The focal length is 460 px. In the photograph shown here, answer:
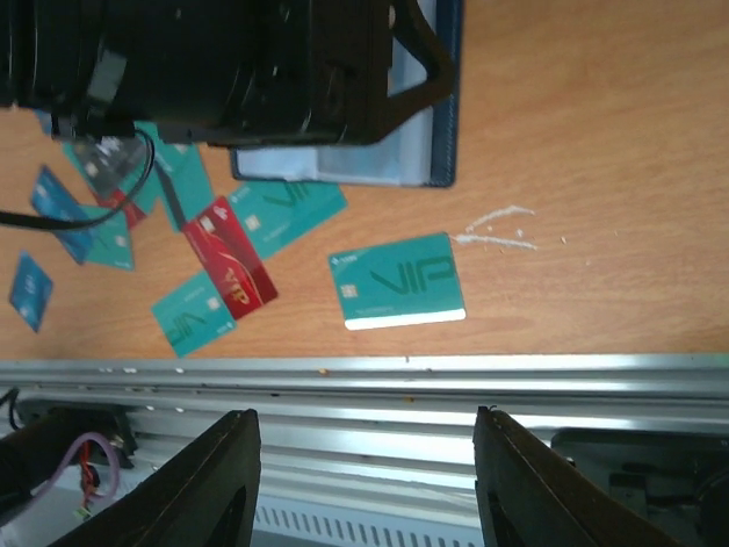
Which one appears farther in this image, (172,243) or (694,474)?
(172,243)

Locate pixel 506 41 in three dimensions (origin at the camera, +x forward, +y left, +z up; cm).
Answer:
(22.7, -7.2, 11.7)

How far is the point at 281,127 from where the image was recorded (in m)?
0.13

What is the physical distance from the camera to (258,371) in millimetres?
371

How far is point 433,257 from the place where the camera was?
10.86 inches

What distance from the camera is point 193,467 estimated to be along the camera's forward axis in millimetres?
69

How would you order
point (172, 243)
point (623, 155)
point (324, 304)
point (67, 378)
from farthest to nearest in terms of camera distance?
point (67, 378), point (172, 243), point (324, 304), point (623, 155)

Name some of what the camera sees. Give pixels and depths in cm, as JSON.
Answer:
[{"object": "aluminium rail", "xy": [402, 393], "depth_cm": 31.8}, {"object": "teal VIP card", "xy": [402, 281], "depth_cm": 29.0}, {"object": "red VIP card", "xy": [230, 272], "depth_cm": 35.1}]

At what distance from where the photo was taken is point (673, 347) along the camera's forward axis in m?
0.23

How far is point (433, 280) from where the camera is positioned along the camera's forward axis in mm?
280

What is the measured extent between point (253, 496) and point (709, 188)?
0.23 meters

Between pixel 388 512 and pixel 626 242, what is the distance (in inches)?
9.95

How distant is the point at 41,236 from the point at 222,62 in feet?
1.40

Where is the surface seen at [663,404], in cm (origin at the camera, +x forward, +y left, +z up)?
(24.5, -16.2, -7.1)

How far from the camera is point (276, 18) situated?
0.13 metres

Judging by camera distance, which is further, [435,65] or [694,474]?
[694,474]

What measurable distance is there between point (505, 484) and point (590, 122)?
19.9 centimetres

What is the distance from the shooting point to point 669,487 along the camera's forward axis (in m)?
0.24
